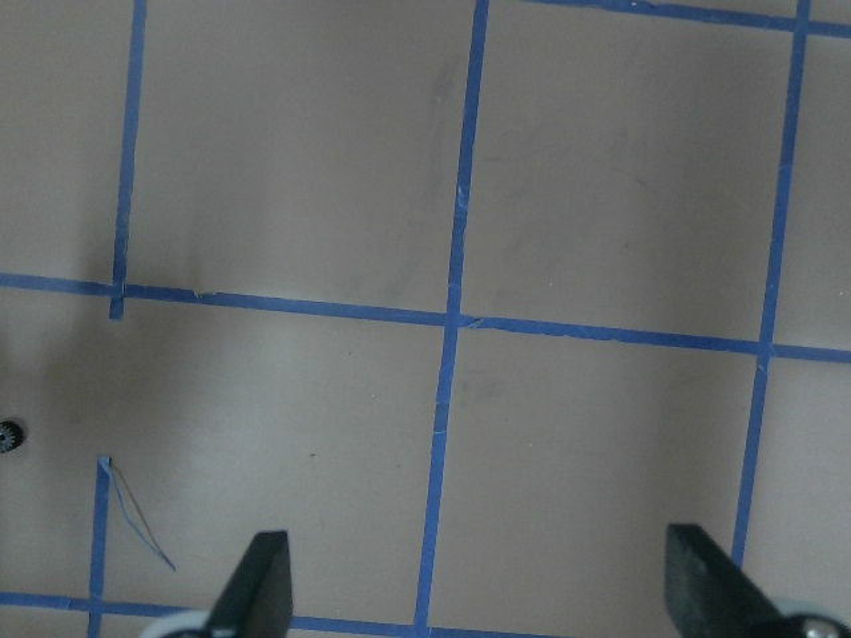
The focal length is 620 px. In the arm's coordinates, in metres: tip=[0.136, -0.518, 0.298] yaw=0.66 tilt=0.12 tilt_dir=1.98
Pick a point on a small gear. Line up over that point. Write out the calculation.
Small gear: pixel (9, 431)
Where the gripper would land: (434, 400)
Error right in the image ~ -0.310 m
Error up in the image ~ -0.015 m
Image right, in the arm's axes = (cos(yaw), sin(yaw)) = (cos(0.66), sin(0.66)) = (0.790, 0.613)
Image up, in the arm's axes = (-sin(yaw), cos(yaw)) = (-0.613, 0.790)
Move = error right * image right + error up * image up = -0.310 * (0.790, 0.613) + (-0.015) * (-0.613, 0.790) = (-0.236, -0.202) m
Goal = tip + move = (0.136, -0.518) + (-0.236, -0.202) = (-0.100, -0.720) m
Distance to move = sqrt((-0.236)**2 + (-0.202)**2) = 0.311 m
Lined up already (within 0.02 m)? 0.311 >= 0.02, so no
